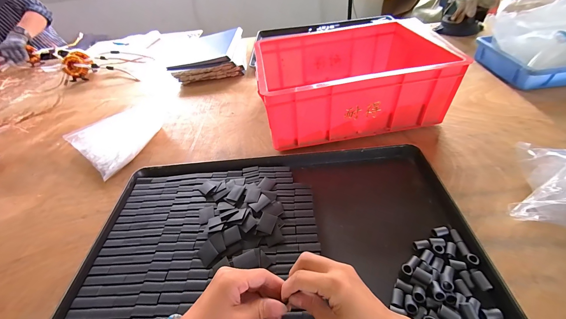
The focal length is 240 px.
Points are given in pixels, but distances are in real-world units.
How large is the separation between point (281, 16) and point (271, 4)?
0.150 metres

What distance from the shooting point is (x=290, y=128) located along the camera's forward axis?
0.502 m

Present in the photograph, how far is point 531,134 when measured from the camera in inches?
19.05

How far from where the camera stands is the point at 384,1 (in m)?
2.215

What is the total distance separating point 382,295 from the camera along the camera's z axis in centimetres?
31.6

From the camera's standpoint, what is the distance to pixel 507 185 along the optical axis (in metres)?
0.417

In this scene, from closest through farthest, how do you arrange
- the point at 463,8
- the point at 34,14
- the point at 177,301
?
the point at 177,301, the point at 463,8, the point at 34,14

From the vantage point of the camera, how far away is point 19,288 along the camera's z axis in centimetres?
38.0

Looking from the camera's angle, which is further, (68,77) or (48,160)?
(68,77)

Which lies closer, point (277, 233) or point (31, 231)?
point (277, 233)

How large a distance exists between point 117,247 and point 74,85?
0.881m

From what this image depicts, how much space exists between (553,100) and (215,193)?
32.65 inches

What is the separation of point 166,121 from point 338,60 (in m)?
0.522

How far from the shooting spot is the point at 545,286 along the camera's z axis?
0.306m

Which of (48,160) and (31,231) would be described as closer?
(31,231)

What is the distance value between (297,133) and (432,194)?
0.897 feet

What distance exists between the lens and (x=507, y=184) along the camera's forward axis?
0.419 meters

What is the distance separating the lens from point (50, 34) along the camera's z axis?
1322 mm

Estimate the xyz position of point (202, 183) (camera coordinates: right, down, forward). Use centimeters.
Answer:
(-16.1, 4.7, 47.7)

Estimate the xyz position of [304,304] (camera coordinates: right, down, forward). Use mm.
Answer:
(25, 164, 269)

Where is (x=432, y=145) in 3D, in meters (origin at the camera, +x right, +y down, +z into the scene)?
(0.312, -0.029, 0.499)

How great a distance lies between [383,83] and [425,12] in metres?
1.940

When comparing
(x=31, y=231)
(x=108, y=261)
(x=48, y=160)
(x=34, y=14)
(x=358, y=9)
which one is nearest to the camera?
(x=108, y=261)
